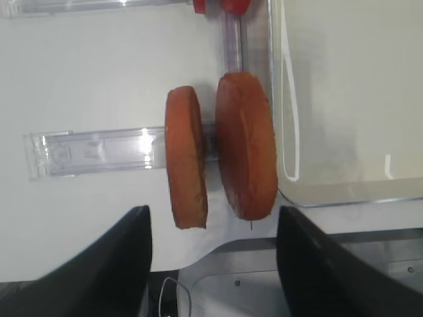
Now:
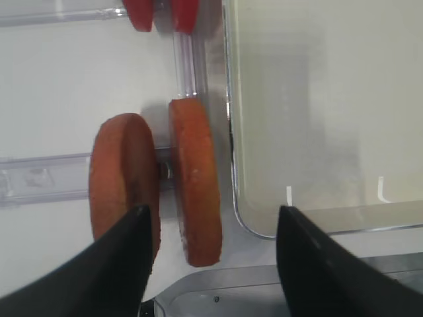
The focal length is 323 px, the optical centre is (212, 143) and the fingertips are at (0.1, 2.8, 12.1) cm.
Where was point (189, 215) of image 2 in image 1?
[250, 167]
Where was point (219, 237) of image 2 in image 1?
[275, 188]
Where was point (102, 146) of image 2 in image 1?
[173, 109]
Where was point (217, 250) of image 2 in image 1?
[272, 201]
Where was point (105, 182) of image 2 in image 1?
[179, 139]
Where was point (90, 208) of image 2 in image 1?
[166, 161]
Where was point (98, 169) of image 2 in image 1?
[172, 127]
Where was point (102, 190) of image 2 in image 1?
[177, 145]
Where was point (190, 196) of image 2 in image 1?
[251, 151]
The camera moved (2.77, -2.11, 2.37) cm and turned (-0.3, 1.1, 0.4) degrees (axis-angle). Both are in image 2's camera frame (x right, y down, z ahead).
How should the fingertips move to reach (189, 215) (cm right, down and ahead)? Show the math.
In image 1: (250, 167)
Lens distortion: small
Without the rotation = (250, 167) rotated by (0.3, -1.1, -0.4) degrees = (244, 165)
Parallax in x = 244 - 189 = 55 px
Pixels from centre = 244 - 212 = 32 px
Depth = (focal length * move right - pixels from centre * move ahead) / parallax = (323 * 2.77 - 32 * 2.37) / 55 = (894.71 - 75.84) / 55 = 818.87 / 55 = 14.9 cm
Right of the camera = (x - centre x) * depth / focal length = (189 - 212) * 14.9 / 323 = -1.1 cm
Down from the camera = (y - centre y) * depth / focal length = (215 - 143) * 14.9 / 323 = 3.3 cm
Offset = (right, down, depth) - fingertips = (-1.1, 3.3, 14.9) - (0.1, 2.8, 12.1) = (-1.2, 0.5, 2.8) cm
Would the fingertips close on that exact spot? no
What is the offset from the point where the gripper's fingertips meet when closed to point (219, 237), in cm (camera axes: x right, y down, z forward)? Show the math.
In image 1: (275, 188)
Lens distortion: small
Without the rotation = (275, 188) rotated by (0.3, -1.1, -0.4) degrees = (269, 186)
Parallax in y = 186 - 237 = -51 px
Pixels from centre = 186 - 143 = 43 px
Depth = (focal length * move down - pixels from centre * move ahead) / parallax = (323 * (-2.11) - 43 * 2.37) / (-51) = (-681.53 - 101.91) / (-51) = -783.44 / (-51) = 15.4 cm
Right of the camera = (x - centre x) * depth / focal length = (219 - 212) * 15.4 / 323 = 0.3 cm
Down from the camera = (y - centre y) * depth / focal length = (237 - 143) * 15.4 / 323 = 4.5 cm
Offset = (right, down, depth) - fingertips = (0.3, 4.5, 15.4) - (0.1, 2.8, 12.1) = (0.2, 1.7, 3.3) cm
Would the fingertips close on that exact spot? no
